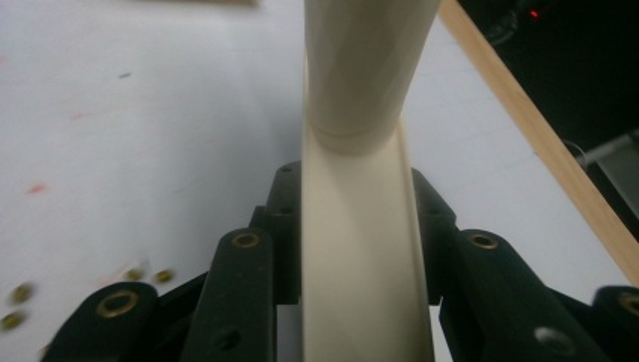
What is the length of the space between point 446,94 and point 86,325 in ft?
0.849

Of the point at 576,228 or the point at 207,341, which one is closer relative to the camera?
the point at 207,341

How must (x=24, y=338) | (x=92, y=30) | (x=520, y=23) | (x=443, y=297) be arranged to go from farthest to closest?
(x=520, y=23)
(x=92, y=30)
(x=24, y=338)
(x=443, y=297)

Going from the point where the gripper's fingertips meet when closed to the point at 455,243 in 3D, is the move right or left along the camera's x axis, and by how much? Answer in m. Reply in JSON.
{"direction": "right", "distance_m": 0.021}

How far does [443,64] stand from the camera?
10.73 inches

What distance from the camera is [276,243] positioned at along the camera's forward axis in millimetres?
79

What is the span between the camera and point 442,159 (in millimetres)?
216

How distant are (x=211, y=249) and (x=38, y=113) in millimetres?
88

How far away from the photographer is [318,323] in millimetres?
68

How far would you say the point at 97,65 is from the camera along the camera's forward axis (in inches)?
5.88

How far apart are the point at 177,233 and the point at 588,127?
1567mm

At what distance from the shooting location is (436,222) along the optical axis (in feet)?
0.267

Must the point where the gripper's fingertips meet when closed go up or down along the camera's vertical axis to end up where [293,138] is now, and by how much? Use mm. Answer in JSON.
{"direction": "up", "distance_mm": 29}

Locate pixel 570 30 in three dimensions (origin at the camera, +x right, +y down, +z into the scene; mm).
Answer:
(979, -583, 1266)

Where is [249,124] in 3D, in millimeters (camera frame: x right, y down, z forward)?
(-36, -29, 168)

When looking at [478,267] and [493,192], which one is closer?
[478,267]

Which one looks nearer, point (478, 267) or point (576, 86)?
point (478, 267)

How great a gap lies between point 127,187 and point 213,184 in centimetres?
3.3

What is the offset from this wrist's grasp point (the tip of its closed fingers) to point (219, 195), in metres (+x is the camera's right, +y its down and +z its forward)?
(-0.053, 0.000, 0.032)

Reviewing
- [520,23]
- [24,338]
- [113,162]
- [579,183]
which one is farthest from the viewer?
[520,23]

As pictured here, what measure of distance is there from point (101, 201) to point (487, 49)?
38.2cm

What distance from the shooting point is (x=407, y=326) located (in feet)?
0.223

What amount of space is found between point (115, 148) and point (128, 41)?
0.062m

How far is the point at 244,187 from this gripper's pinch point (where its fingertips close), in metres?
0.058

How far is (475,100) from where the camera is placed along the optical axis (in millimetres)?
266

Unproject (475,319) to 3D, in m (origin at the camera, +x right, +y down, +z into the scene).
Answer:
(0.029, 0.026, 0.061)

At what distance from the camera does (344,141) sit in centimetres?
9.1
